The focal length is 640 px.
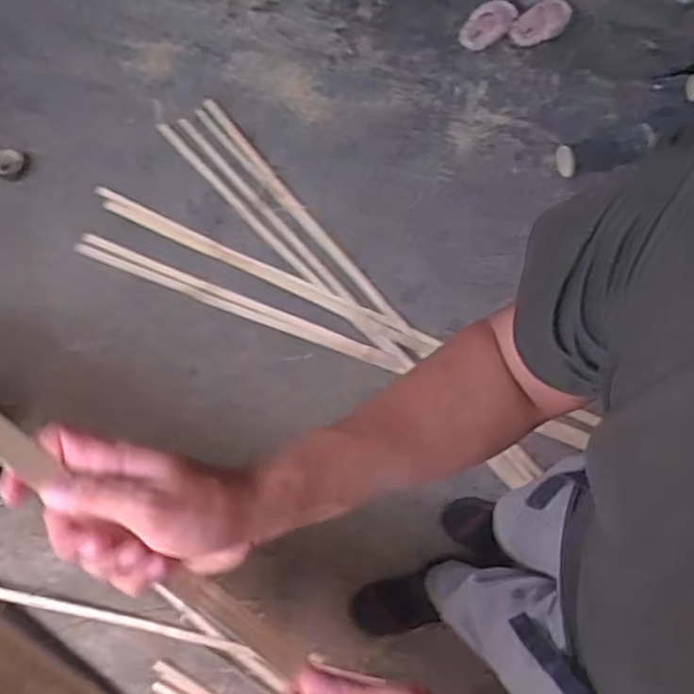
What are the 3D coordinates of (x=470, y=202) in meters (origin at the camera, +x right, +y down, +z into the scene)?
(0.315, -0.367, 1.634)

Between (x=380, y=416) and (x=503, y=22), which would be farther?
(x=503, y=22)

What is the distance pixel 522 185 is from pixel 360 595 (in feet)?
3.550

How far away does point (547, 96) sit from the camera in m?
1.755

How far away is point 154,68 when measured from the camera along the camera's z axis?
5.754 ft

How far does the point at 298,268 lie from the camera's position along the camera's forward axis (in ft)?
5.365

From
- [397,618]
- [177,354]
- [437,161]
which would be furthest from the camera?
[437,161]

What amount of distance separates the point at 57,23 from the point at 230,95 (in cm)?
51.9

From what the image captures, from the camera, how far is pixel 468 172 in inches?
66.52

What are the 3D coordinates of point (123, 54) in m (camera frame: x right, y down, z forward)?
(-0.639, -0.839, 1.845)

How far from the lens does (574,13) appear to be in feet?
5.805

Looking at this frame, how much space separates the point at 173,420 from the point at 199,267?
0.392 meters

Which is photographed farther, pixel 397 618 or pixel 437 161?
pixel 437 161

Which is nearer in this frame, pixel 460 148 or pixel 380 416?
pixel 380 416

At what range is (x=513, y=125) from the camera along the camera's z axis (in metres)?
1.748

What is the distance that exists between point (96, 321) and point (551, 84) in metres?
1.354

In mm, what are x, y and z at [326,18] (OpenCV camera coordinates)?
(-58, -933, 1828)

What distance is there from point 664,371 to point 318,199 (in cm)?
145.4

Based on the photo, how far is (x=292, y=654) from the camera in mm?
1387

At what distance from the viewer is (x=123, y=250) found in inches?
64.02

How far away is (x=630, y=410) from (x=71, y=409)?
4.533ft

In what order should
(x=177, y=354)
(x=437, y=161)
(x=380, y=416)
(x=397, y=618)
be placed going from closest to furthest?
(x=380, y=416)
(x=397, y=618)
(x=177, y=354)
(x=437, y=161)

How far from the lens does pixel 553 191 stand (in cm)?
164.0
